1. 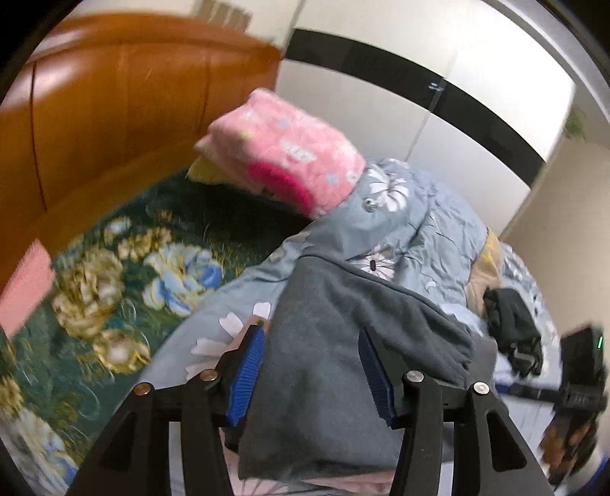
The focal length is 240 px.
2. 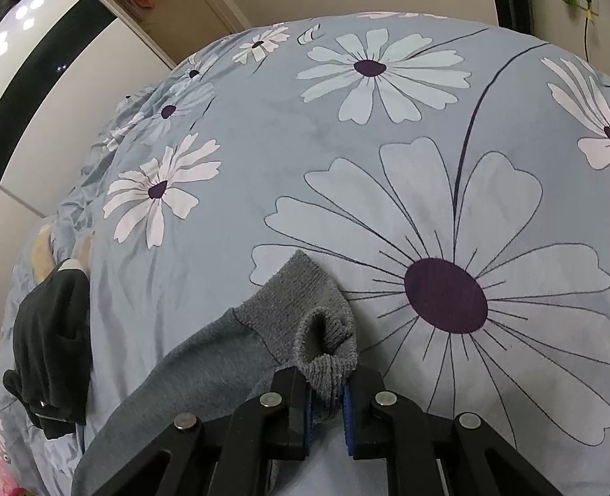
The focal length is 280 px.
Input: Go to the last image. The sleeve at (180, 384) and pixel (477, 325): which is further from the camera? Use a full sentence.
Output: Comparing pixel (477, 325) and the sleeve at (180, 384), the more distant object is the sleeve at (180, 384).
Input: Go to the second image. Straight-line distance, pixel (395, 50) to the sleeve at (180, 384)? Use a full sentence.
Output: A straight line from pixel (395, 50) to the sleeve at (180, 384) would be 35.7 cm long.
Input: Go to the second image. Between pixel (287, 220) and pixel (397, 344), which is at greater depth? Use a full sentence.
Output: Of pixel (287, 220) and pixel (397, 344), the one with the larger depth is pixel (287, 220).
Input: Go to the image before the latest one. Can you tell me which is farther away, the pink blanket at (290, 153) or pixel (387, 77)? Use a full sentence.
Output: Out of the pink blanket at (290, 153) and pixel (387, 77), the one further from the camera is pixel (387, 77).
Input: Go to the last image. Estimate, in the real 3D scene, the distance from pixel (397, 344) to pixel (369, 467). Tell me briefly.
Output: The estimated distance from pixel (369, 467) to pixel (397, 344) is 6.7 cm.
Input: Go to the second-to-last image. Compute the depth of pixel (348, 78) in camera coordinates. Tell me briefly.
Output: The scene depth at pixel (348, 78) is 115.4 cm.
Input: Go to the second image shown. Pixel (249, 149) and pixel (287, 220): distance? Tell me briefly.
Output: Pixel (249, 149) and pixel (287, 220) are 10.5 cm apart.
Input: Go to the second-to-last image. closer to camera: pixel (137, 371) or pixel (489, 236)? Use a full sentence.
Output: Comparing how far pixel (137, 371) and pixel (489, 236) are from the camera, the nearer is pixel (137, 371).
